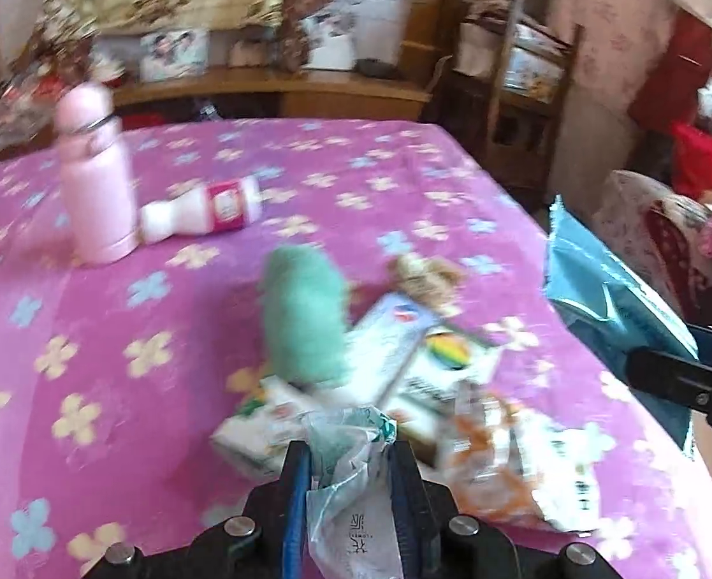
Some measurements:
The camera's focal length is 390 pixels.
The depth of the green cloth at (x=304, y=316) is 9 in.
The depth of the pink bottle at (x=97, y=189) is 11 in.
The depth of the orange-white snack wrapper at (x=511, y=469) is 7 in.
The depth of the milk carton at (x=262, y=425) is 7 in.
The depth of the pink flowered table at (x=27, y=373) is 9 in.
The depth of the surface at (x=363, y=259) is 15 in.
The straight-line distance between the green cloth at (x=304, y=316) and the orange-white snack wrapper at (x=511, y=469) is 6 in.
